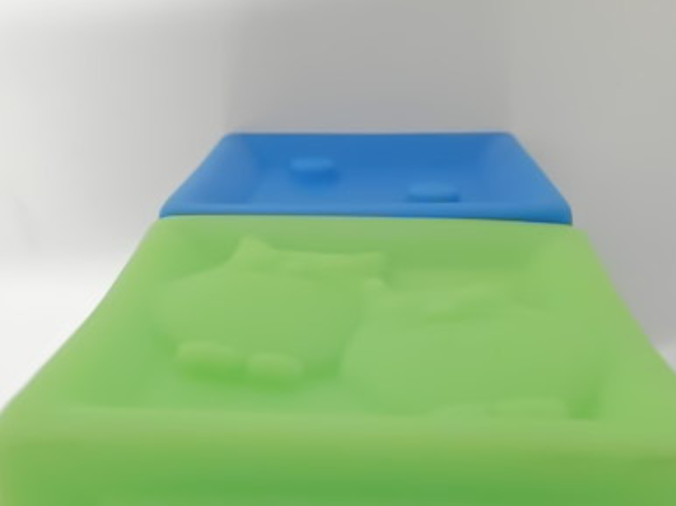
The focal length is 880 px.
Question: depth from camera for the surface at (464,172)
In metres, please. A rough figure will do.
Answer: 0.14

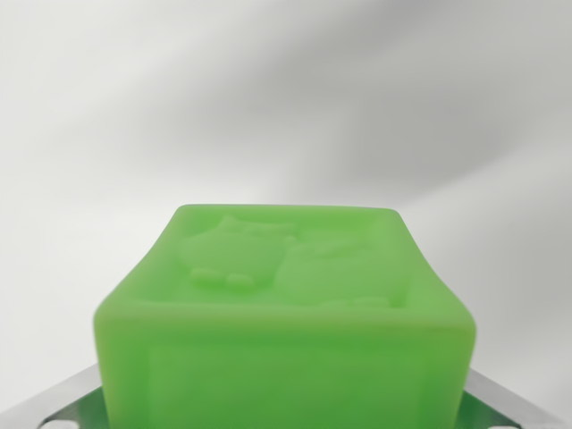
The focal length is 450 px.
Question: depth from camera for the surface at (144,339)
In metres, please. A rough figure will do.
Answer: 0.07

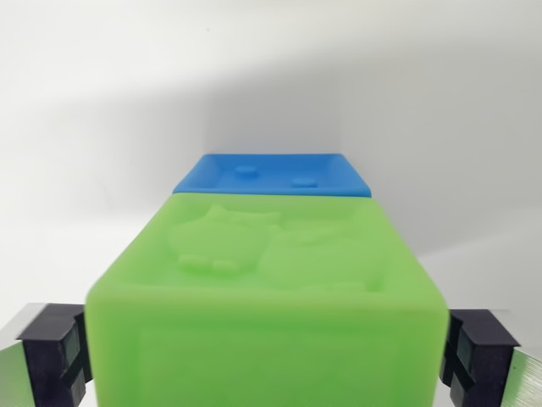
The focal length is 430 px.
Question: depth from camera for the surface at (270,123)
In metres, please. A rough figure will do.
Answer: 0.16

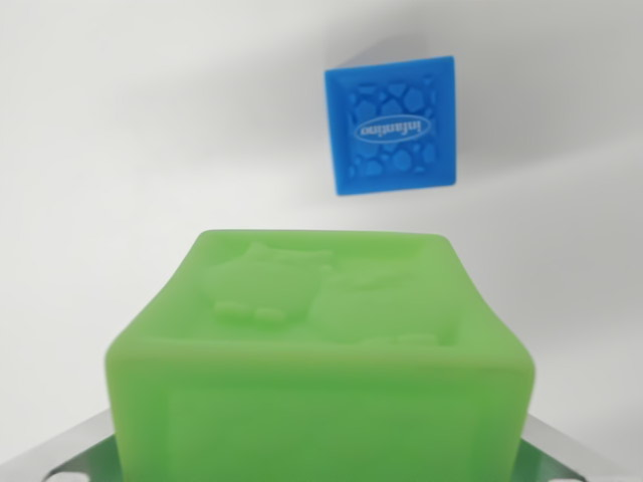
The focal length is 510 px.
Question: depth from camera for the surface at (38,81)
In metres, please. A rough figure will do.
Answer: 0.26

